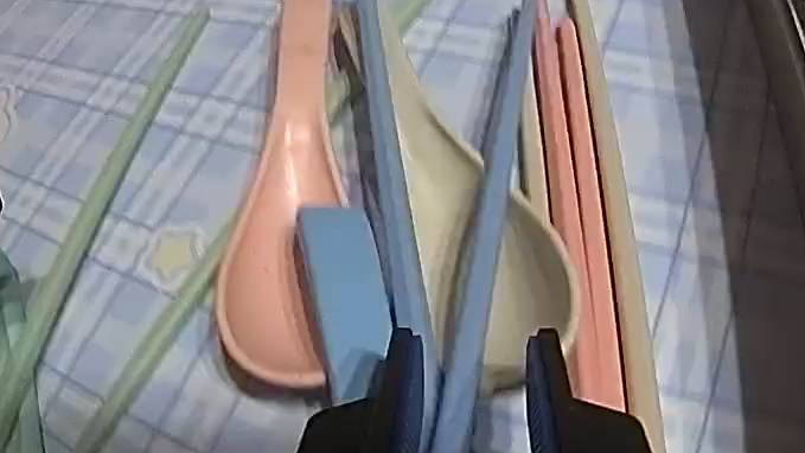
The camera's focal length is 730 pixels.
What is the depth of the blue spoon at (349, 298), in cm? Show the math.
True size ≈ 1.6 cm
Endpoints: (310, 308), (385, 290)
Apparent size = sqrt((385 - 310)^2 + (308 - 290)^2) = 77 px
Distance from the camera = focal length * true size / apparent size = 730 * 1.6 / 77 = 15.2 cm
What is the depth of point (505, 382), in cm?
14.5
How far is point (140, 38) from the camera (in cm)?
25.5
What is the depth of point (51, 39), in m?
0.266
